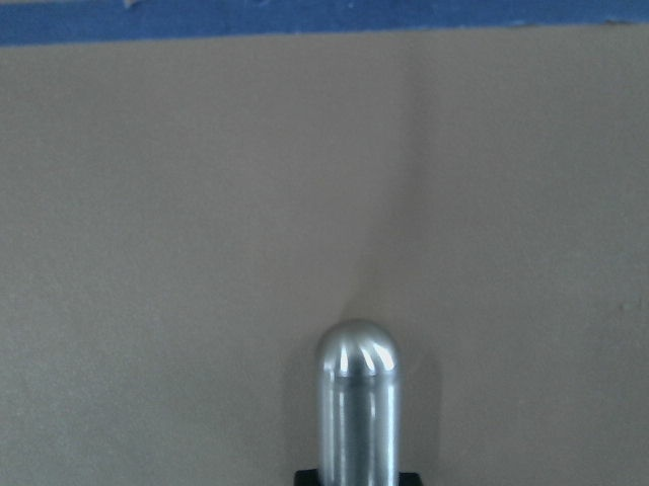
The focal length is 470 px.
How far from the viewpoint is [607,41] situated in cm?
11.9

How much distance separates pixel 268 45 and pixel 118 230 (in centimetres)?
6.7

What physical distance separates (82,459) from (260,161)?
12.4 cm

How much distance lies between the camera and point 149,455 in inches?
6.43

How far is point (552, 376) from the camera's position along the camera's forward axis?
15.2cm

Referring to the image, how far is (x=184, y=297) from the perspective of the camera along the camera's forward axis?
0.143 m

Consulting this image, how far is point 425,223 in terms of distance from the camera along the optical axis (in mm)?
135

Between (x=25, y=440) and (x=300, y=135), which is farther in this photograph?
(x=25, y=440)

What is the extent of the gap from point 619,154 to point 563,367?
6.8 centimetres

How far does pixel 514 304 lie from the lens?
0.143 m

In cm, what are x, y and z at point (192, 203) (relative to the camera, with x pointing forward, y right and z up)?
(13.4, -3.8, 1.2)

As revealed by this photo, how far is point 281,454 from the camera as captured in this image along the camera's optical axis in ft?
0.535

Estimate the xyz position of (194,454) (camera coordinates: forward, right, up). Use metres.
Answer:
(0.163, -0.045, -0.072)

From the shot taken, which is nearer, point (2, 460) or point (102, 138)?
point (102, 138)

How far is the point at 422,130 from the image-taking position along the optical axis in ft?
0.415

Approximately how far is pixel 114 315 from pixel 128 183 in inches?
1.67

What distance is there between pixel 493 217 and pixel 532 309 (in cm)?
3.3

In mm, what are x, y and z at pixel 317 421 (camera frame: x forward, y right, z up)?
(157, -2, -59)

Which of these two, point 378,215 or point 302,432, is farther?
point 302,432

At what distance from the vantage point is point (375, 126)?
12.6cm

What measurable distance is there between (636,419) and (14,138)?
210 mm
